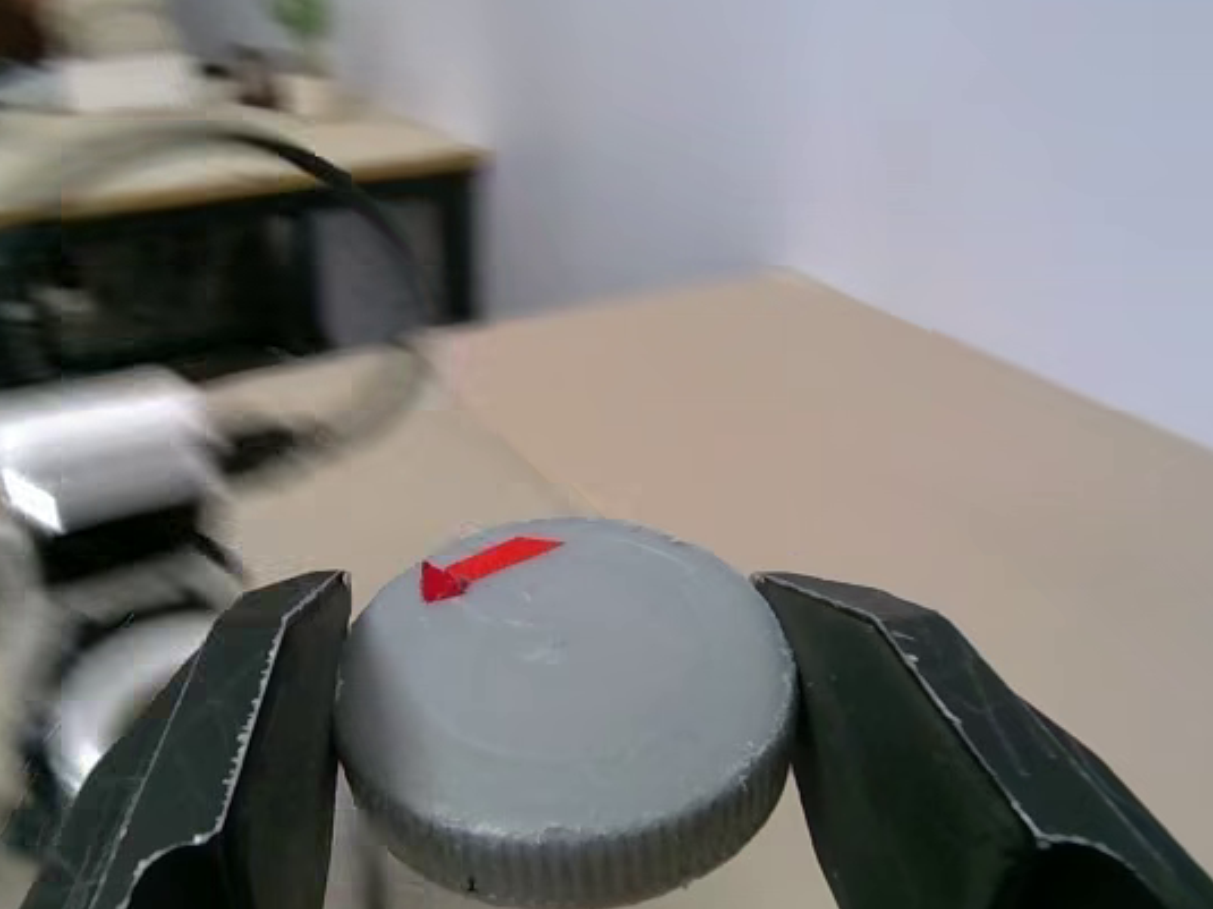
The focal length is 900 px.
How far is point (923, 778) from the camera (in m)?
0.07
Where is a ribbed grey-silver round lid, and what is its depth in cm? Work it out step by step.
Position in the image: (565, 733)
Edges: (336, 715), (794, 715)
Span in pixels = 794 - 336 = 458 px
Physical span ≈ 4.5 cm
Depth = focal length × physical span / span in pixels = 900 × 4.5 / 458 = 8.8 cm
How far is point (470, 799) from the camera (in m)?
0.08
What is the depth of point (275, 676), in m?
0.07
